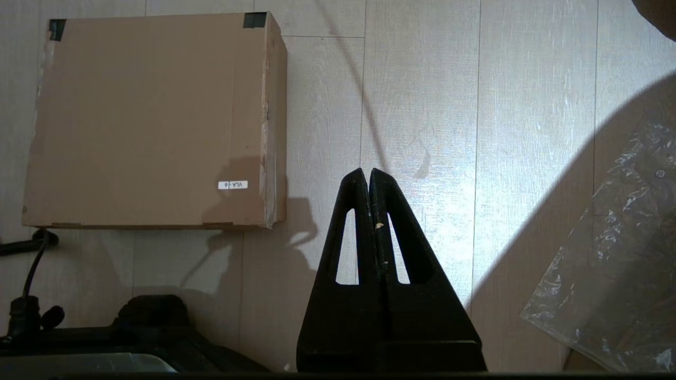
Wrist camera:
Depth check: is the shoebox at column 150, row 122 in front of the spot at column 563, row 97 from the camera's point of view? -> yes
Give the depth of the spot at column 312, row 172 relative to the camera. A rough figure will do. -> 62 cm
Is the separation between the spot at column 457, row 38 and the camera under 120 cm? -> yes
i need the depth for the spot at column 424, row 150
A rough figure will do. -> 62 cm
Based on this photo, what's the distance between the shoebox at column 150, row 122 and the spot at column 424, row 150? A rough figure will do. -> 44 cm
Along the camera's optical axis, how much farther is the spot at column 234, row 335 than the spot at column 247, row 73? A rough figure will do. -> 12 cm
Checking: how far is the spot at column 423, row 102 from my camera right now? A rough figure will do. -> 62 cm
